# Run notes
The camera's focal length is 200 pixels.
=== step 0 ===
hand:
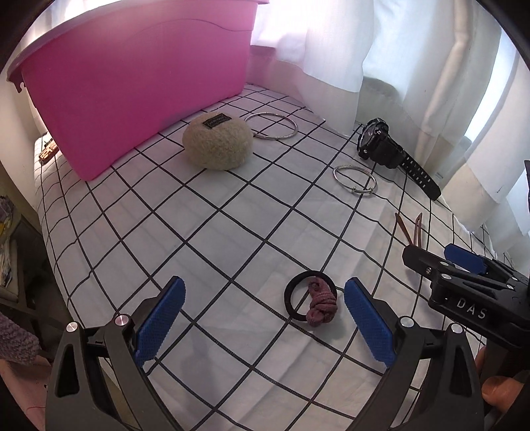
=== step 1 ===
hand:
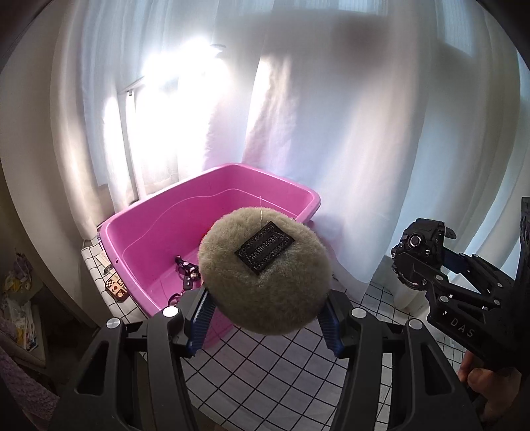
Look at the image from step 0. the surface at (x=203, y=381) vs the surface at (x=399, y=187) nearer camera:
The surface at (x=203, y=381)
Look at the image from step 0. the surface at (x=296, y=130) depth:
24.6 centimeters
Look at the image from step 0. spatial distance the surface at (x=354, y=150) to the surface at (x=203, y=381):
28.9 centimeters
